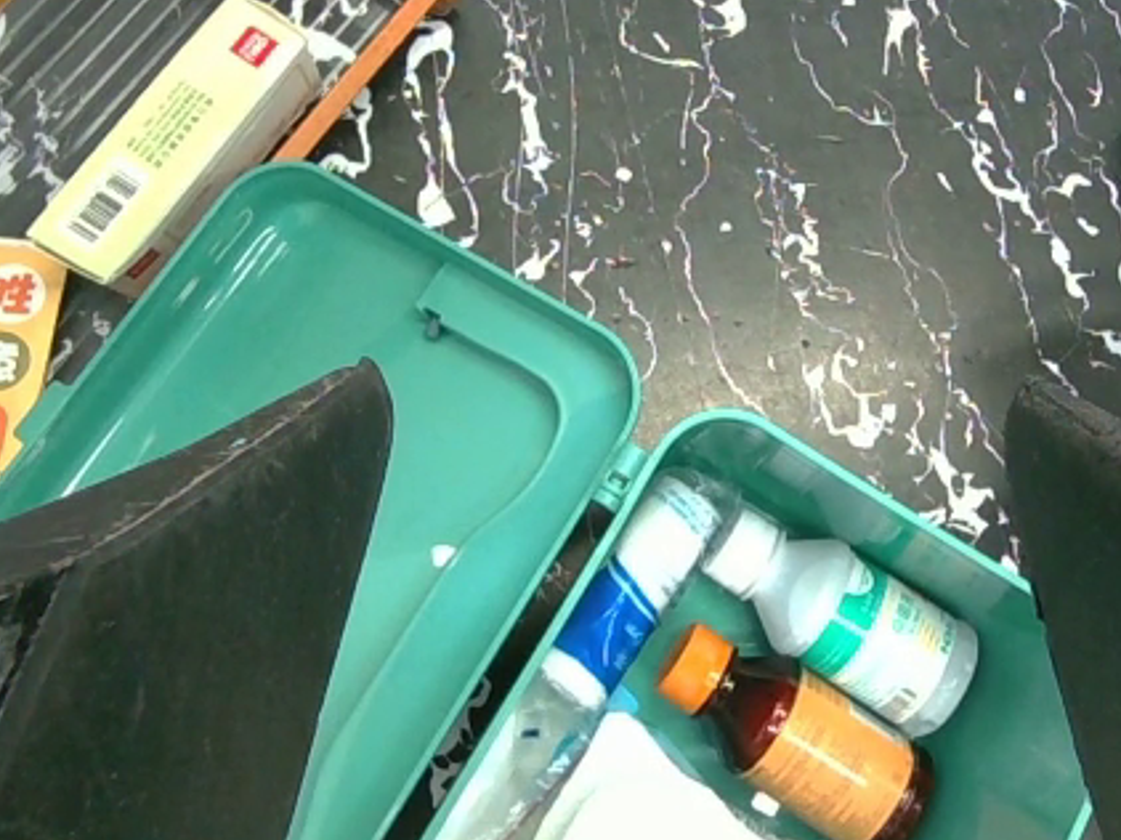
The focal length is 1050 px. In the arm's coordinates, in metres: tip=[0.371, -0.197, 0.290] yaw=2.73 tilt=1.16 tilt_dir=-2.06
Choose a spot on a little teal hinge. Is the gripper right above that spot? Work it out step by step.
Little teal hinge: at (625, 471)
Going straight down, the gripper lands at: (610, 480)
Error right in the picture ≈ 0.004 m
Error up in the picture ≈ 0.003 m
Picture right, in the arm's axes = (cos(yaw), sin(yaw)) = (cos(2.73), sin(2.73)) = (-0.916, 0.400)
Picture up, in the arm's axes = (-sin(yaw), cos(yaw)) = (-0.400, -0.916)
Move = error right × picture right + error up × picture up = 0.004 × (-0.916, 0.400) + 0.003 × (-0.400, -0.916) = (-0.005, -0.001) m
Target = tip + move = (0.371, -0.197) + (-0.005, -0.001) = (0.366, -0.198) m
Distance to move = √((-0.005)² + (-0.001)²) = 0.005 m
Lined up (within 0.02 m)? 0.005 < 0.02, so yes
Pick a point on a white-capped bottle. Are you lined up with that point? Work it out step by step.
White-capped bottle: at (832, 610)
Going straight down, the gripper lands at: (610, 480)
Error right in the picture ≈ 0.085 m
Error up in the picture ≈ -0.037 m
Picture right, in the arm's axes = (cos(yaw), sin(yaw)) = (cos(2.73), sin(2.73)) = (-0.916, 0.400)
Picture up, in the arm's axes = (-sin(yaw), cos(yaw)) = (-0.400, -0.916)
Move = error right × picture right + error up × picture up = 0.085 × (-0.916, 0.400) + (-0.037) × (-0.400, -0.916) = (-0.063, 0.068) m
Target = tip + move = (0.371, -0.197) + (-0.063, 0.068) = (0.308, -0.129) m
Distance to move = √((-0.063)² + 0.068²) = 0.093 m
Lined up (within 0.02 m)? 0.093 ≥ 0.02, so no
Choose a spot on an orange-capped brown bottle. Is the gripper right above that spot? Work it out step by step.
Orange-capped brown bottle: at (795, 737)
Going straight down, the gripper lands at: (610, 480)
Error right in the picture ≈ 0.070 m
Error up in the picture ≈ -0.078 m
Picture right, in the arm's axes = (cos(yaw), sin(yaw)) = (cos(2.73), sin(2.73)) = (-0.916, 0.400)
Picture up, in the arm's axes = (-sin(yaw), cos(yaw)) = (-0.400, -0.916)
Move = error right × picture right + error up × picture up = 0.070 × (-0.916, 0.400) + (-0.078) × (-0.400, -0.916) = (-0.033, 0.099) m
Target = tip + move = (0.371, -0.197) + (-0.033, 0.099) = (0.338, -0.098) m
Distance to move = √((-0.033)² + 0.099²) = 0.104 m
Lined up (within 0.02 m)? 0.104 ≥ 0.02, so no
